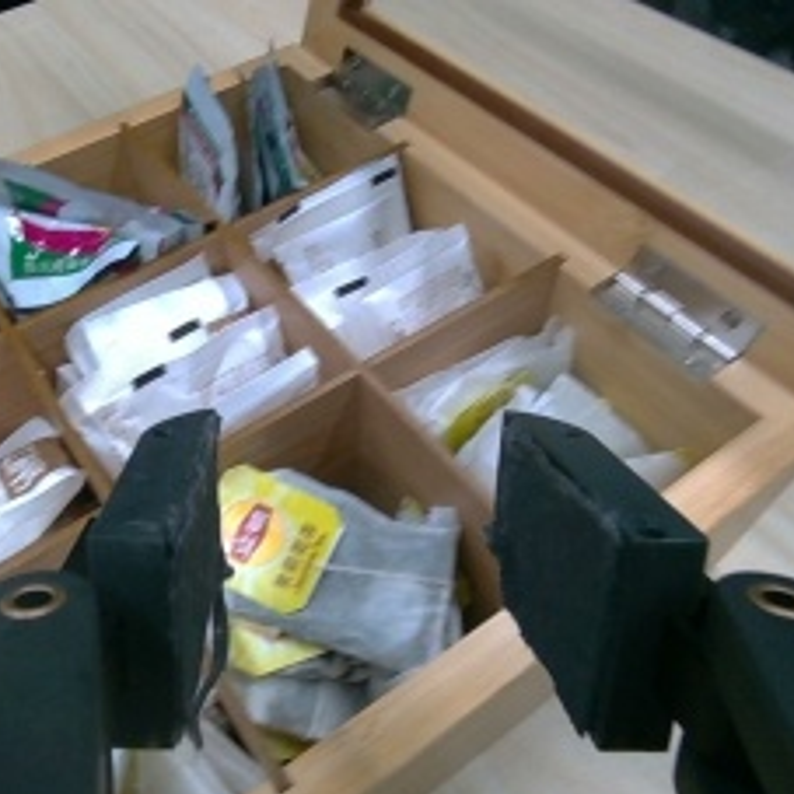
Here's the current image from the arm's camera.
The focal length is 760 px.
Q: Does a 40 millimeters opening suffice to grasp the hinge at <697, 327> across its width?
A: Yes.
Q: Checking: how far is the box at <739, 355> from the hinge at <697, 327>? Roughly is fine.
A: 12 millimeters.
